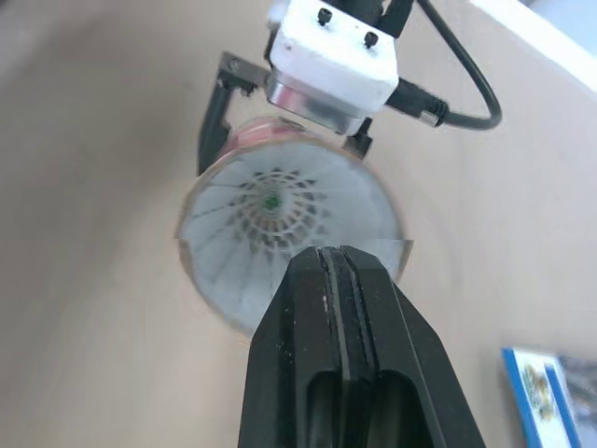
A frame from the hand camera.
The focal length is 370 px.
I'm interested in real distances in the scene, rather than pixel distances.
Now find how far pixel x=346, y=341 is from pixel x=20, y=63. Approximately 274 millimetres.
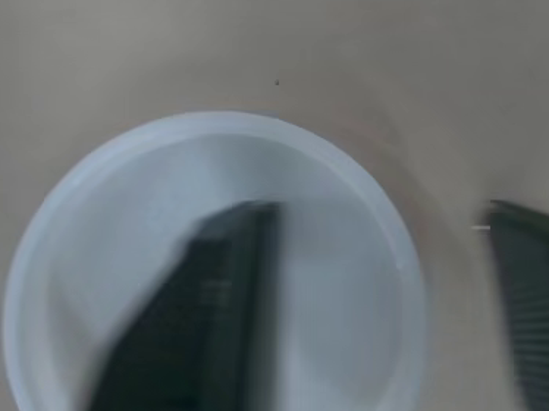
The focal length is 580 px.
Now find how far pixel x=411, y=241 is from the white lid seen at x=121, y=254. Approximately 49 millimetres.
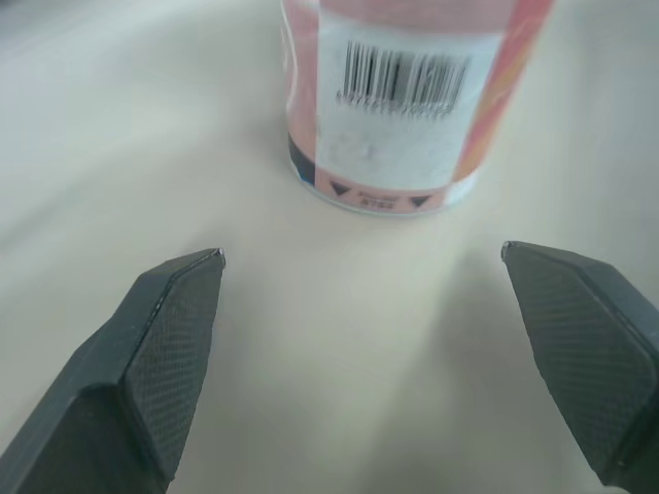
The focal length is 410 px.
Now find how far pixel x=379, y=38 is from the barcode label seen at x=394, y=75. Approximately 8 millimetres.
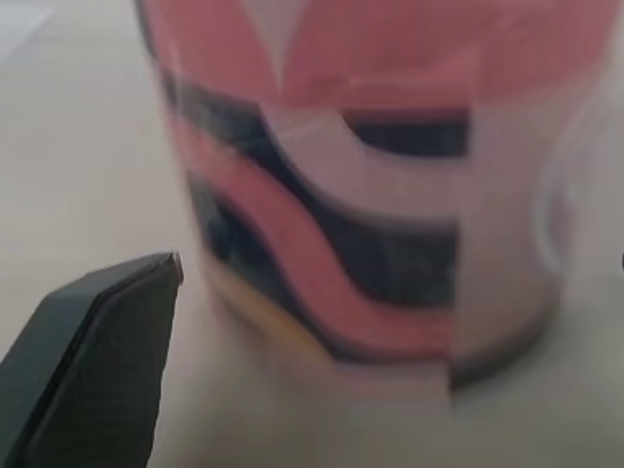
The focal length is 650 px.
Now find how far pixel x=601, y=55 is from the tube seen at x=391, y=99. Approximately 27 millimetres.
